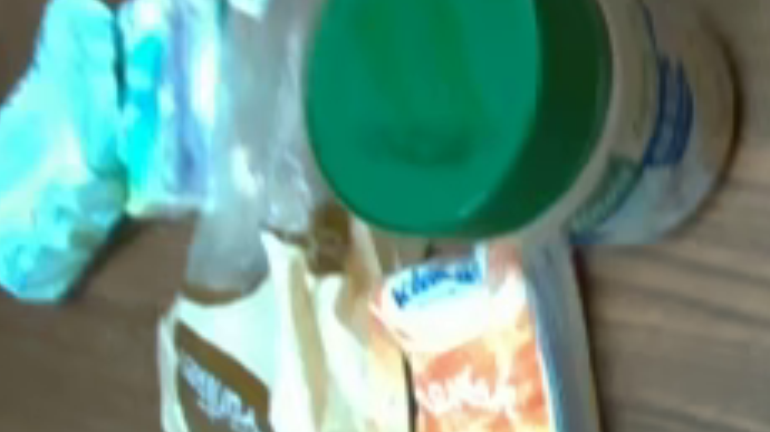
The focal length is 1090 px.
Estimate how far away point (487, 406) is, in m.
0.278
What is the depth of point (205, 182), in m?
0.361
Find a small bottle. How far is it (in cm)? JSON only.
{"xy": [517, 95], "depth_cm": 20.5}
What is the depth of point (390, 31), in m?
0.224
